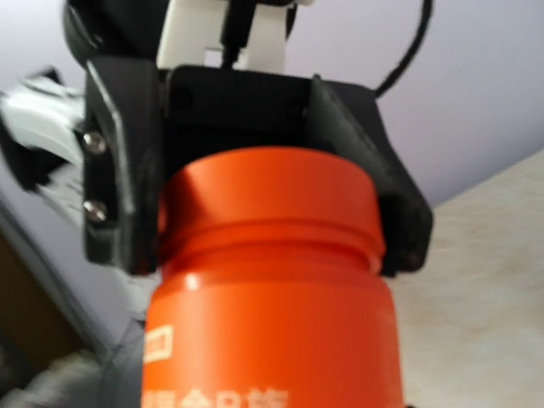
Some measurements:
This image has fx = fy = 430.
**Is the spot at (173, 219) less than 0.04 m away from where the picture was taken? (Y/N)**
N

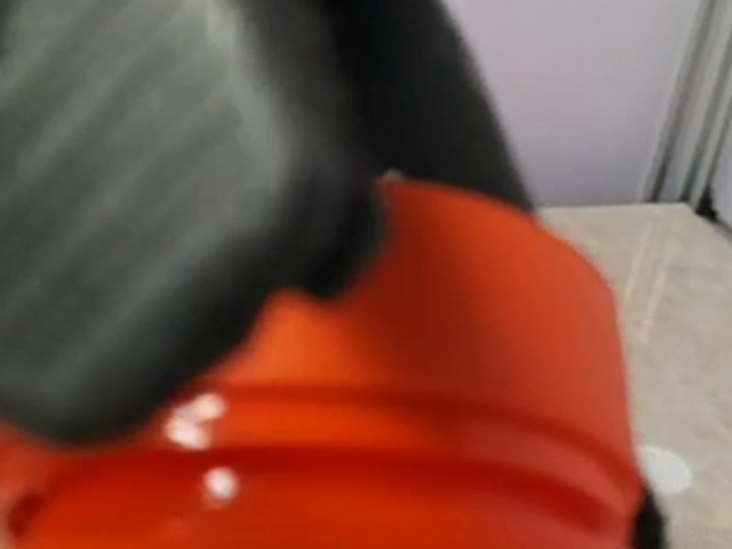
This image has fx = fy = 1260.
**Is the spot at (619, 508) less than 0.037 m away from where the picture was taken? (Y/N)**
N

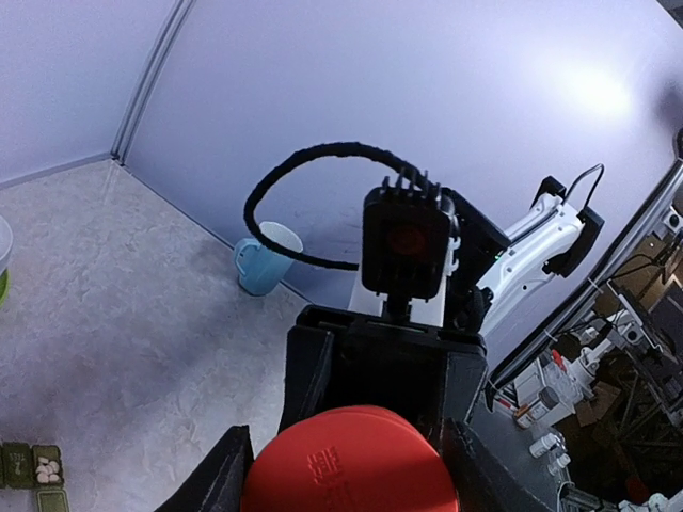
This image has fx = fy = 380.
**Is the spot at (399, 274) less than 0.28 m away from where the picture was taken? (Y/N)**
Y

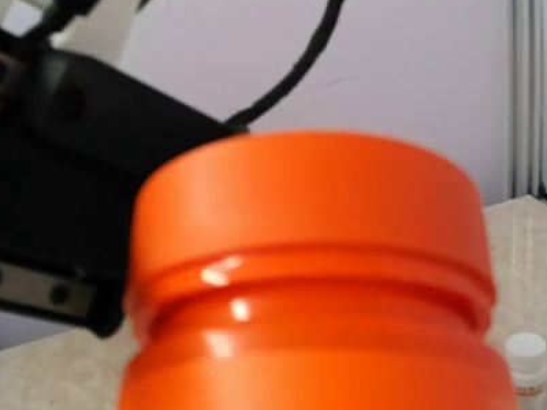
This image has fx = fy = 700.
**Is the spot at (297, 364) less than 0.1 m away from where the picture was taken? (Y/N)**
Y

